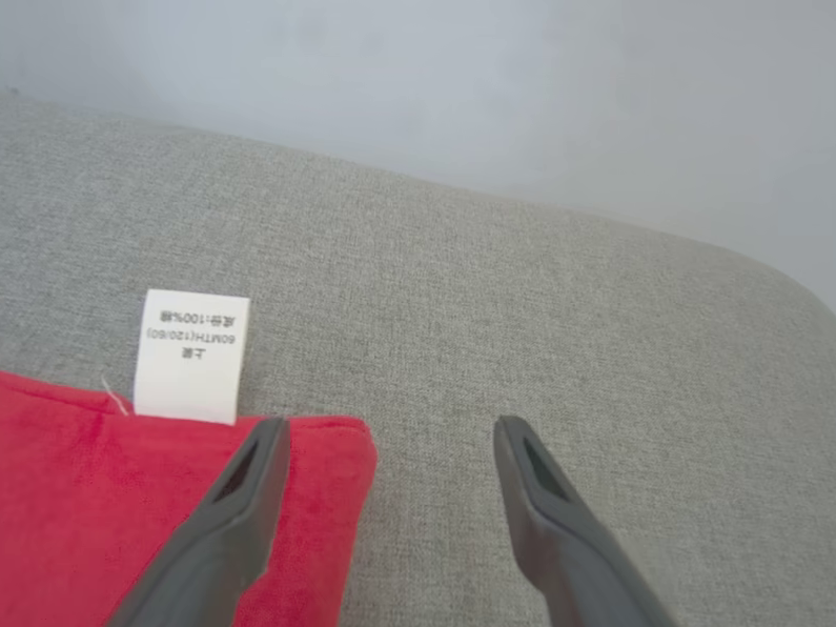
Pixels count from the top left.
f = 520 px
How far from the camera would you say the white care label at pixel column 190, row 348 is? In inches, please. Around 5in
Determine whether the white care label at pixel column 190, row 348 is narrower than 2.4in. Yes
